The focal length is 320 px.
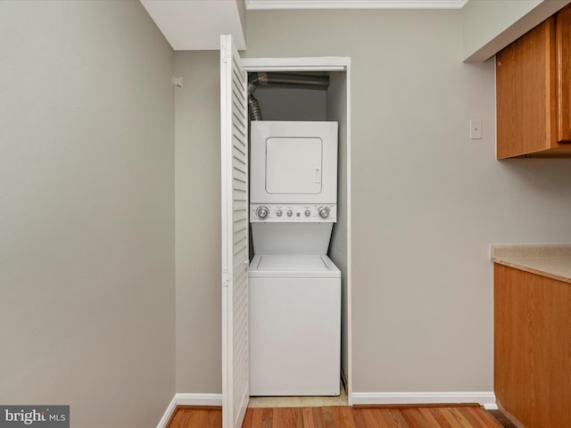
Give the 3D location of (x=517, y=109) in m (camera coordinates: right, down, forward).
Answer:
(1.32, -0.59, 1.82)

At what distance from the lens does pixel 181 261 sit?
207 cm

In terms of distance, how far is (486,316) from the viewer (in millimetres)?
2055

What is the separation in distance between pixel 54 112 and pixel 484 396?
8.79 feet

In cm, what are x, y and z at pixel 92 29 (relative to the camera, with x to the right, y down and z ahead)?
(-71, -68, 118)

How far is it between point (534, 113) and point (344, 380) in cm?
199

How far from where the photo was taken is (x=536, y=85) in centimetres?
167

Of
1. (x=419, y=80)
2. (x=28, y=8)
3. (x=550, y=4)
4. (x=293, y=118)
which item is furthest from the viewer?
(x=293, y=118)

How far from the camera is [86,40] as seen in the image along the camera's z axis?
3.76ft

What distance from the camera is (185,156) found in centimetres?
206

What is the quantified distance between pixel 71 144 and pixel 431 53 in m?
2.03

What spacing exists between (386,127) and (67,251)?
1793mm

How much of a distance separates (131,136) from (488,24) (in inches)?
77.2

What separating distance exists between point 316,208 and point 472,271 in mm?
1096

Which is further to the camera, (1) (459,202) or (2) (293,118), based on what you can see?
(2) (293,118)

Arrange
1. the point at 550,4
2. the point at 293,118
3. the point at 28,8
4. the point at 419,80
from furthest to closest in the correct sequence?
1. the point at 293,118
2. the point at 419,80
3. the point at 550,4
4. the point at 28,8

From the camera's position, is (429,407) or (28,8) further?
(429,407)

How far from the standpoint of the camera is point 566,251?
80.6 inches

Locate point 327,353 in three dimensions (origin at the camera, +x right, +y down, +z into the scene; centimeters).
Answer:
(27, 90, 208)

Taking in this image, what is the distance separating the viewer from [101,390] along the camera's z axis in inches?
49.5

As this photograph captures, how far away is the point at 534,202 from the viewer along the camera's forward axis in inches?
80.2

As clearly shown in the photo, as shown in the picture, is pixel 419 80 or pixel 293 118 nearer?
pixel 419 80

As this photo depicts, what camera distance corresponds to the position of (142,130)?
1600 millimetres
